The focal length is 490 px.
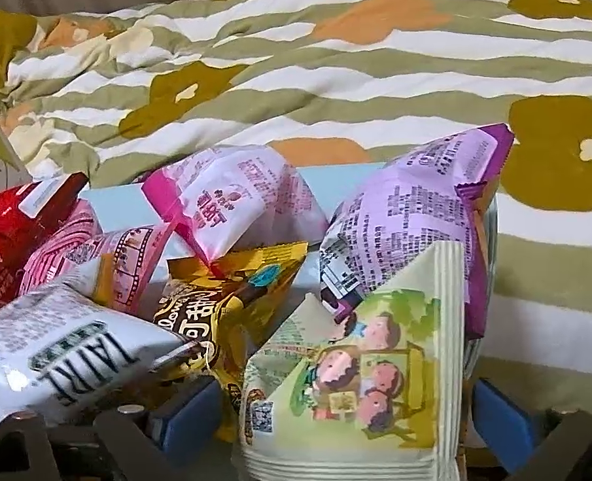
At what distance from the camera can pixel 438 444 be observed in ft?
0.339

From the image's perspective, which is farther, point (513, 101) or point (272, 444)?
point (513, 101)

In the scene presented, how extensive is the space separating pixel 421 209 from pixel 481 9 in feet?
2.780

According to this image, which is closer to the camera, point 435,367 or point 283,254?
point 435,367

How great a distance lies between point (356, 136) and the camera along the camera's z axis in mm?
670

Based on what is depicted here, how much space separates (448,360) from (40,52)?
1.338m

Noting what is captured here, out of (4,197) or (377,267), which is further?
(4,197)

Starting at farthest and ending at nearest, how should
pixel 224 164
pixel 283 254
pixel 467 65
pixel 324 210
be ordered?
1. pixel 467 65
2. pixel 324 210
3. pixel 224 164
4. pixel 283 254

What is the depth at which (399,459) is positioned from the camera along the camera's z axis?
0.338 ft

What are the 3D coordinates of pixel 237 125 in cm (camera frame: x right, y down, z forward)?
(-9.1, -17.6, 73.0)

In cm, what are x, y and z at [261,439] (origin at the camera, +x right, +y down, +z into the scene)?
(-0.9, 5.0, 11.6)

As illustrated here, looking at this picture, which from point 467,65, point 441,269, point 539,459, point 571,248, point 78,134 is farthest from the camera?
point 78,134

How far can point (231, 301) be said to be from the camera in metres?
0.198

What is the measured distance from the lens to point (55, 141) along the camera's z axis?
0.849 metres

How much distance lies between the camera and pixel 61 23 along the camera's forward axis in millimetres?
1167

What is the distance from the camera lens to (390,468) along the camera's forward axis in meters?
0.103

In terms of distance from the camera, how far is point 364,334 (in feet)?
0.387

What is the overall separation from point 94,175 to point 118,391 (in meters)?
0.676

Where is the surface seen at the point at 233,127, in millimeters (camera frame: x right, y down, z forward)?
(-97, -173, 730)

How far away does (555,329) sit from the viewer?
44.5 centimetres

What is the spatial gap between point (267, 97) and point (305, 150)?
0.143 metres

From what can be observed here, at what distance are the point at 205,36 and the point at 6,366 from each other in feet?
3.413

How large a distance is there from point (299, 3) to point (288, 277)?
913 millimetres
